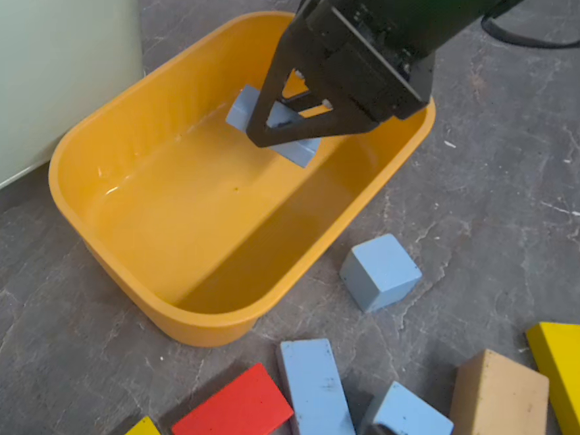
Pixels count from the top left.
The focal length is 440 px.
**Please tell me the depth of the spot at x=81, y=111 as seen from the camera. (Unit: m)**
Approximately 0.299 meters

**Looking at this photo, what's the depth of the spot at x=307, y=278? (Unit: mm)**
Approximately 314 millimeters

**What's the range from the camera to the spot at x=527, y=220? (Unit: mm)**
Approximately 377 millimeters

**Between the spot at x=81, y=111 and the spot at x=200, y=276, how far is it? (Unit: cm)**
Approximately 14.4 centimeters

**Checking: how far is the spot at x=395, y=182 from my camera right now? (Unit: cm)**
Approximately 37.5 centimeters

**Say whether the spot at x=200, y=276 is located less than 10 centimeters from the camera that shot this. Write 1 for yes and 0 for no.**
0

